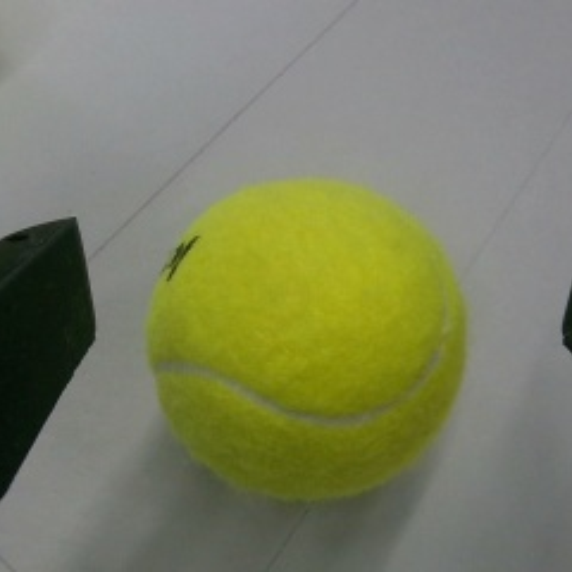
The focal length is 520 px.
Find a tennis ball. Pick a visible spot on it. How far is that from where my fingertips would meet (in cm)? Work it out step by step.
Where the fingertips would meet: at (318, 263), depth ~ 10.8 cm
Tennis ball: at (308, 308), depth ~ 8.2 cm
Ahead = object depth - fingertip depth = 8.2 - 10.8 = -2.6 cm
Right of the fingertips ~ -0.3 cm
Down from the fingertips ~ 0.8 cm
Straight-line distance = sqrt(ahead**2 + right**2 + down**2) = sqrt((-2.6)**2 + (-0.3)**2 + 0.8**2) = 2.7 cm
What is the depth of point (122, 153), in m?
0.168
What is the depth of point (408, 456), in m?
0.093
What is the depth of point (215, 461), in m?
0.092
